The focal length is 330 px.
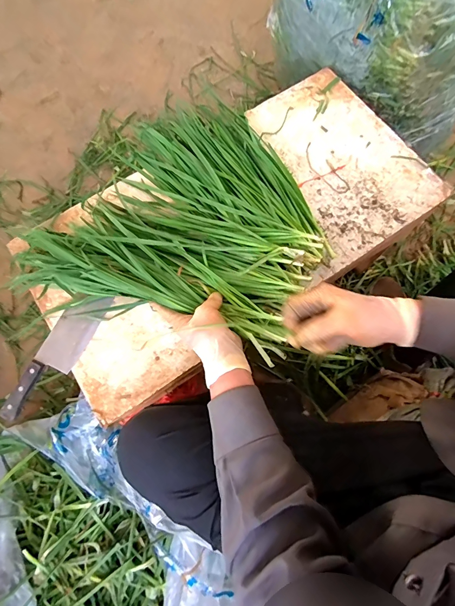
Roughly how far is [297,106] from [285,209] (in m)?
0.278

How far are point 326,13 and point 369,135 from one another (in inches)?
11.29

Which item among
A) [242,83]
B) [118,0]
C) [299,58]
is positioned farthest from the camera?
[118,0]

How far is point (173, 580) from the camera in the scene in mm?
618

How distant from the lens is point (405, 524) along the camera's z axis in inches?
13.32

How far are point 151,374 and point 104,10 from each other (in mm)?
1449

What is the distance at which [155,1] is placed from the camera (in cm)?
123.6

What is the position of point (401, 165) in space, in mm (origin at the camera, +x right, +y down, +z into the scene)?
(348, -275, 658)

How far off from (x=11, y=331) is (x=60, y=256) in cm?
50.4

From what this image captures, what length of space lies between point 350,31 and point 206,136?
0.368 meters

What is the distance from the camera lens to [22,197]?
102.4 centimetres

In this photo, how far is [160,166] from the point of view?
651mm

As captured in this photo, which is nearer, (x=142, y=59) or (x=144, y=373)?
(x=144, y=373)

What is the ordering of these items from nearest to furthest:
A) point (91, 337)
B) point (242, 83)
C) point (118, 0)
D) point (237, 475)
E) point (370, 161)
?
point (237, 475) < point (91, 337) < point (370, 161) < point (242, 83) < point (118, 0)

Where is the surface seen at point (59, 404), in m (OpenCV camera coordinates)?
(-0.428, 0.261, 0.839)

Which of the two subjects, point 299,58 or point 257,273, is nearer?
point 257,273

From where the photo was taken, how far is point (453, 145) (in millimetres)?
1046

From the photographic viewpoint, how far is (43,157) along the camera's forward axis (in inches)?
41.71

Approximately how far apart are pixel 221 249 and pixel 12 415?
43.5 centimetres

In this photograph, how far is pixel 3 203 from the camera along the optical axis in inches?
39.86

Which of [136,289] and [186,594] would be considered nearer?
[136,289]

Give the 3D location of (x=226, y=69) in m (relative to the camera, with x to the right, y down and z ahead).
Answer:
(-0.003, -0.820, 1.155)

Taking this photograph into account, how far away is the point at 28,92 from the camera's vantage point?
113.2cm
